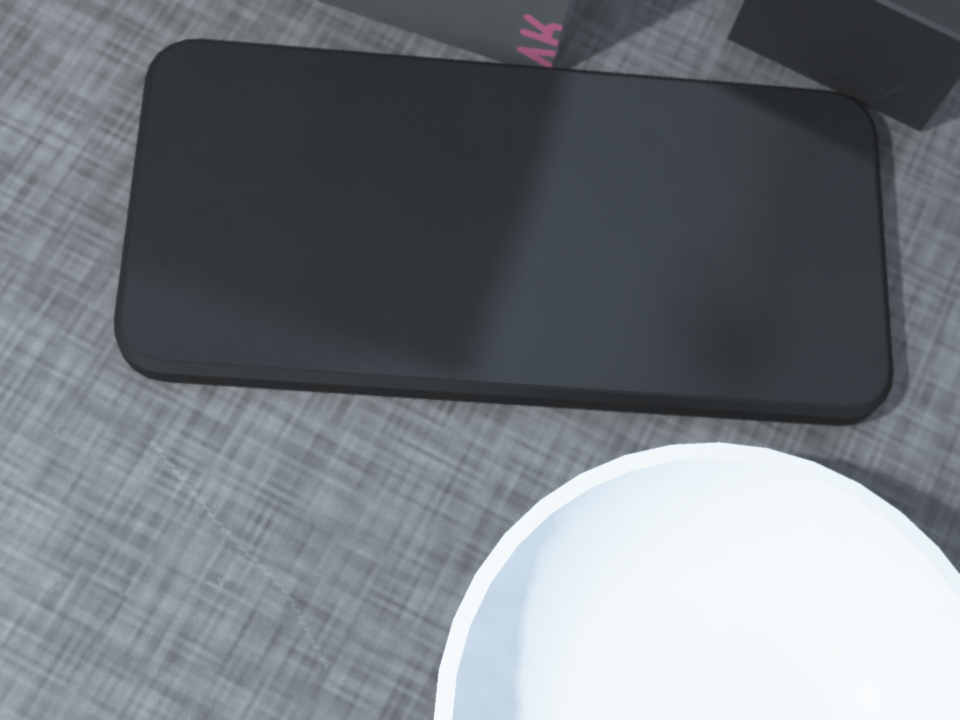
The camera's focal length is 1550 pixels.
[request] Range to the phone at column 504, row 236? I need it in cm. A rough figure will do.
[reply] 31
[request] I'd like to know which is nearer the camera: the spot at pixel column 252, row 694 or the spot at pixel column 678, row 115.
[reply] spot at pixel column 252, row 694
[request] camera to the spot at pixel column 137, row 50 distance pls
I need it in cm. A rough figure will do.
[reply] 33
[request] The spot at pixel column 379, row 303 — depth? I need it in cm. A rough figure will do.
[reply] 30
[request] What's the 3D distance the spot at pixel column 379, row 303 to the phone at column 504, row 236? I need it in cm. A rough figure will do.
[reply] 3
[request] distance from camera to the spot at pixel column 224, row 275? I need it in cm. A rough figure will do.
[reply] 30
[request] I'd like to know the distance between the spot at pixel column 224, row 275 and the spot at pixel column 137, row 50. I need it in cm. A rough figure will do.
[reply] 6
